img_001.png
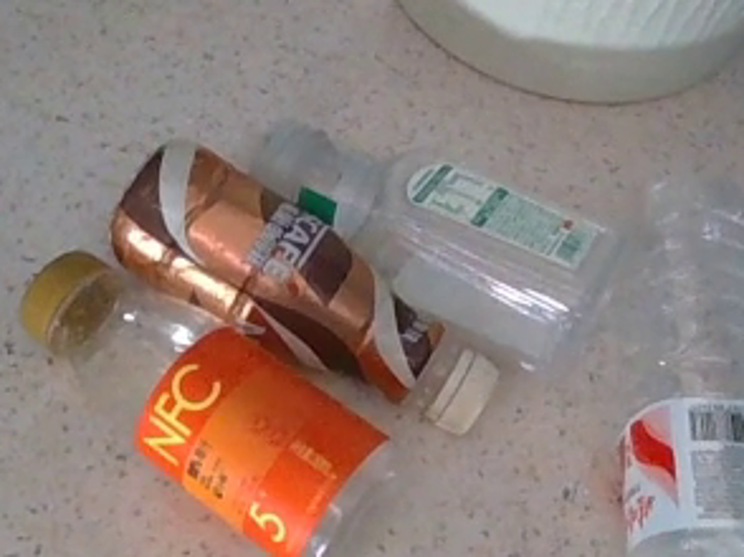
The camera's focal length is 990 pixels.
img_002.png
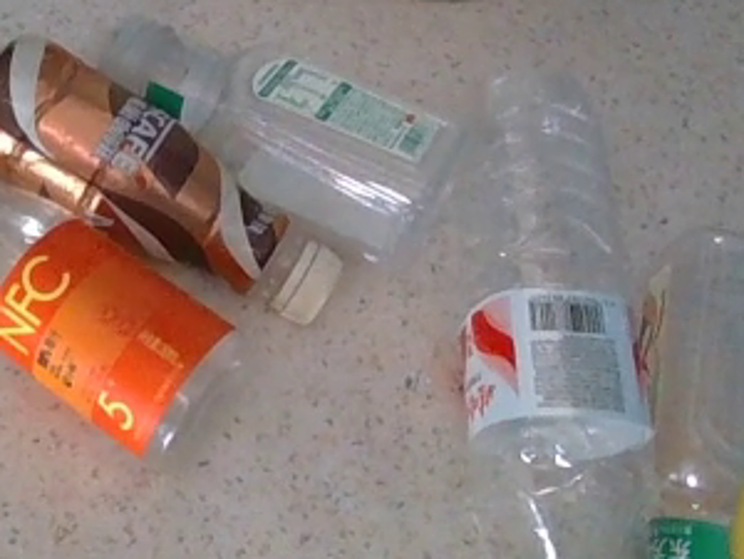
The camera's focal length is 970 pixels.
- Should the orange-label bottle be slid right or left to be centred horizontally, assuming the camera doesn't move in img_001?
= right
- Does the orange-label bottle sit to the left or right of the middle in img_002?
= left
